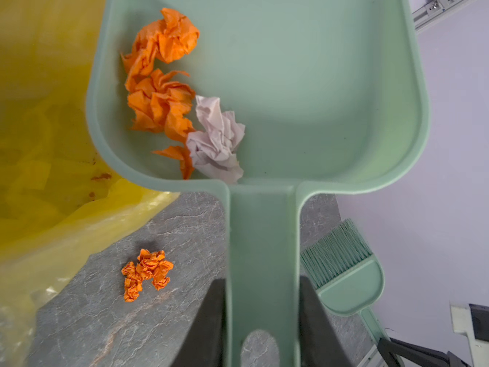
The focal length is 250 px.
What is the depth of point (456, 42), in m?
0.573
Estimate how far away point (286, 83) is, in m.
0.136
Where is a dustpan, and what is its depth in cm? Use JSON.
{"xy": [305, 54], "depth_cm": 13.8}
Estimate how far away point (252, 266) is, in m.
0.082
